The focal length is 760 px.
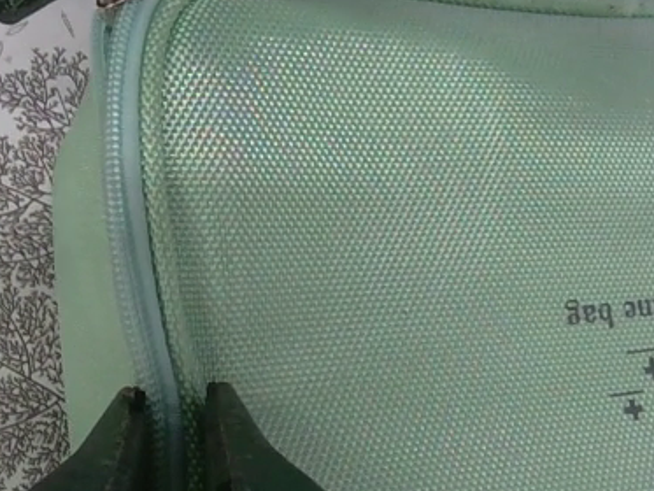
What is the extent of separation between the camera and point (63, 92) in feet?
0.786

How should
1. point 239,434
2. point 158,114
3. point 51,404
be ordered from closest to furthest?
point 239,434 → point 158,114 → point 51,404

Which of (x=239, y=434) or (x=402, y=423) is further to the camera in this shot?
(x=402, y=423)

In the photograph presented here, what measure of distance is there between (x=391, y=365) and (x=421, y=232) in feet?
0.096

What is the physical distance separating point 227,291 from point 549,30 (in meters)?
0.104

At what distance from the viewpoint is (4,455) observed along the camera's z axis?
20.0cm

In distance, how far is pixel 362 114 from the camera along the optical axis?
16.6 centimetres

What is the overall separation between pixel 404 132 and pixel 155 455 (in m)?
0.086

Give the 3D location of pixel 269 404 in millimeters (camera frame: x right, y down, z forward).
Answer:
(-11, 30, 143)

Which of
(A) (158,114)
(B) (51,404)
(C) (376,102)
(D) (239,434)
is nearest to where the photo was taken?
(D) (239,434)

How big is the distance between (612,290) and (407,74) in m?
0.067

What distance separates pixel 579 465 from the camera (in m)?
0.169

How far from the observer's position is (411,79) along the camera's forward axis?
0.566 ft

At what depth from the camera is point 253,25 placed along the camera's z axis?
16.0cm

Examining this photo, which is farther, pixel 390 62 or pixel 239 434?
pixel 390 62

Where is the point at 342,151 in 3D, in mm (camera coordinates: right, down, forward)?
(2, -19, 162)

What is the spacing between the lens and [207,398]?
130 mm

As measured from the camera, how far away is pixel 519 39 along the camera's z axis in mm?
190

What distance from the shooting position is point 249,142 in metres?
0.153

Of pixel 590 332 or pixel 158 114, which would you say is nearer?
pixel 158 114

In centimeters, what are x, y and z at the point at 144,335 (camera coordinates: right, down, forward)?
(-3.3, 1.6, 13.3)

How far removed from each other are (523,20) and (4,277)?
0.154 metres

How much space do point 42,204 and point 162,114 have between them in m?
0.099
